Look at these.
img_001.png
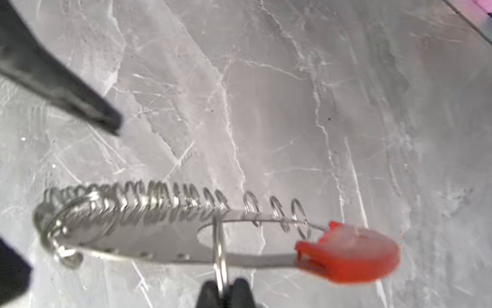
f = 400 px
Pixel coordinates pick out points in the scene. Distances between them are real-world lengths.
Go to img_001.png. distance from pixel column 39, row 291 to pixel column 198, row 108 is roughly 194 mm
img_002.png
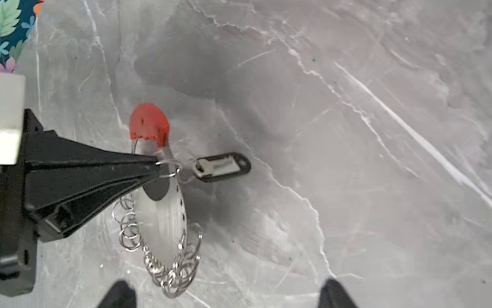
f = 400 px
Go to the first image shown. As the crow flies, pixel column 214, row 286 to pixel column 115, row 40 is 340 mm.
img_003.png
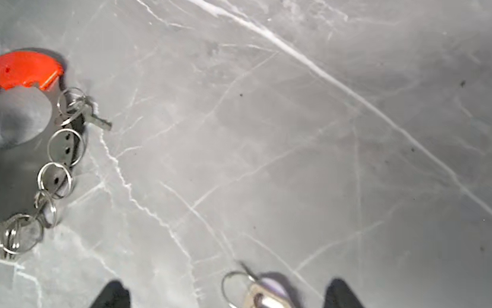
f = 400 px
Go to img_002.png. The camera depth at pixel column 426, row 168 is 283 mm.
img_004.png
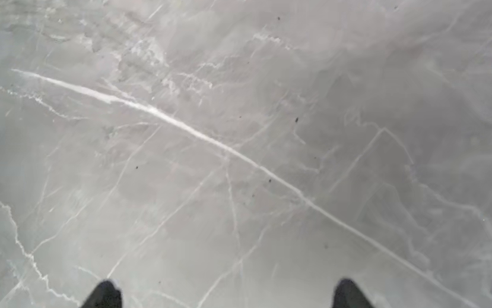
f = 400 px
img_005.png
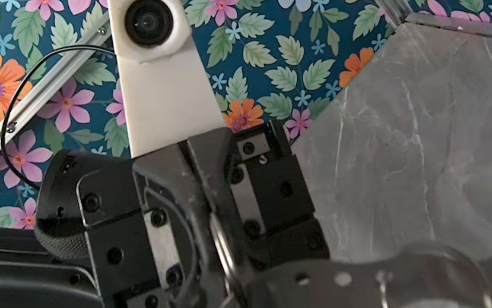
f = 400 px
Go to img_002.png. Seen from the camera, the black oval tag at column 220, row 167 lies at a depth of 321 mm.
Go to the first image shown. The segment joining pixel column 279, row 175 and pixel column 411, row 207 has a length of 114 mm.
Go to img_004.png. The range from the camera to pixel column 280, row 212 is 209 mm.
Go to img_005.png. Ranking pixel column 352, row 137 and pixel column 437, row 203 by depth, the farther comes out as pixel column 352, row 137.
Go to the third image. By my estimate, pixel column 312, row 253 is 185 mm from the camera.
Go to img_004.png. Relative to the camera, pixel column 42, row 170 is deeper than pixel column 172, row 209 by 46 mm.
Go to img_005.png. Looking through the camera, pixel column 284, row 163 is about 198 mm away.
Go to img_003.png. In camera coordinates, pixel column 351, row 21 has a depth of 194 mm.
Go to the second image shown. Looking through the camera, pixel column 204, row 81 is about 405 mm away.
